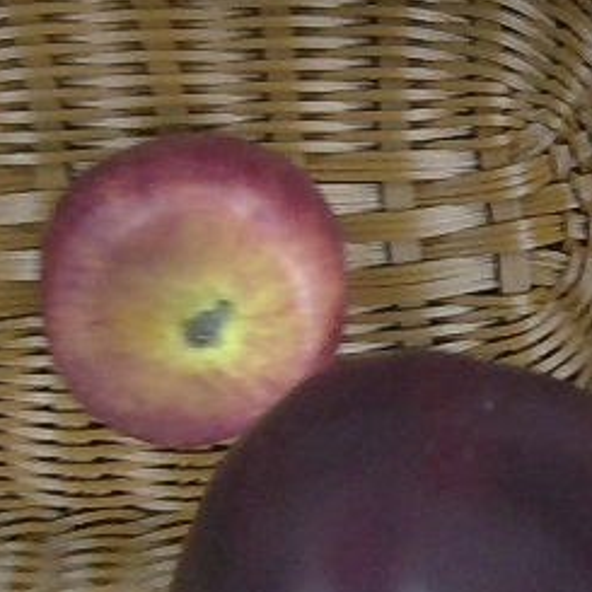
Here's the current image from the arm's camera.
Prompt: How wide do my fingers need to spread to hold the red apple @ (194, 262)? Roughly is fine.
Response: 3 inches

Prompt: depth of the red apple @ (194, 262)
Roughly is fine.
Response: 10 inches

